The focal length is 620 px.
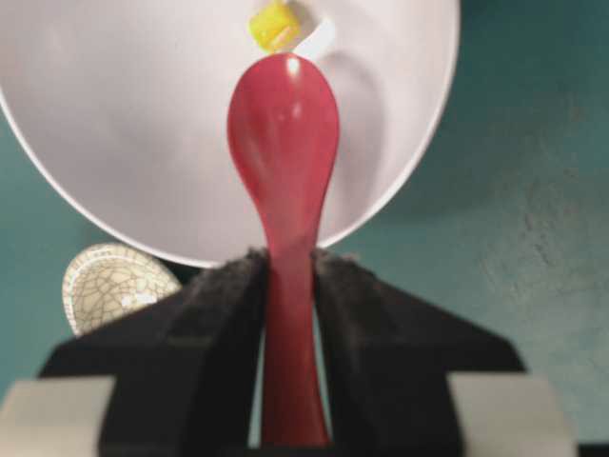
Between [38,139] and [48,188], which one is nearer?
[38,139]

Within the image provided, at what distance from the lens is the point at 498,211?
256mm

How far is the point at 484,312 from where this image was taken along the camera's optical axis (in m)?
0.275

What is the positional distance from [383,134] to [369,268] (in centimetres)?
9.0

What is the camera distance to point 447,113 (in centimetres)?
24.4

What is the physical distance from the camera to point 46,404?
0.072 metres

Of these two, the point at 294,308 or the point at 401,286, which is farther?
the point at 401,286

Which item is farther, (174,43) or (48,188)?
(48,188)

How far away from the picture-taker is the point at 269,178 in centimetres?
16.9

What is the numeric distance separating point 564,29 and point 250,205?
0.430 ft

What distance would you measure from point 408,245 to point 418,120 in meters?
0.093

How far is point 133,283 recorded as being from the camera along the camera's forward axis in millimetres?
296

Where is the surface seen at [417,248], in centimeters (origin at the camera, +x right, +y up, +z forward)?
(5.1, -0.5, 27.0)

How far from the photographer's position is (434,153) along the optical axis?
252 millimetres

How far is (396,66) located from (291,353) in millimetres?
107

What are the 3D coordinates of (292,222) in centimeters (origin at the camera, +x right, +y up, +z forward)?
(-0.2, 0.4, 16.3)

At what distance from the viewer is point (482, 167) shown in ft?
0.819
